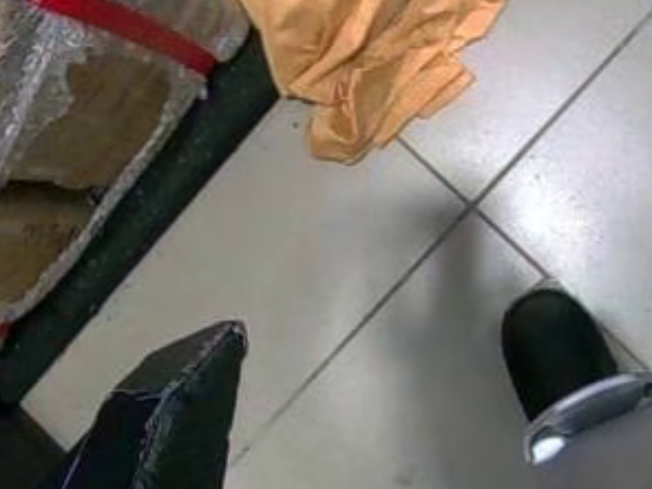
> What is the distance between the camera and the surface at [478, 313] (centimetres)?
approx. 63.6 centimetres
> How far does the surface at [43, 434] lie from the point of view of this shot (centimetres)?
approx. 68.0 centimetres
> For the log: distance between the surface at [639, 186] and the surface at [279, 390] (centimetres)?
approx. 29.8 centimetres
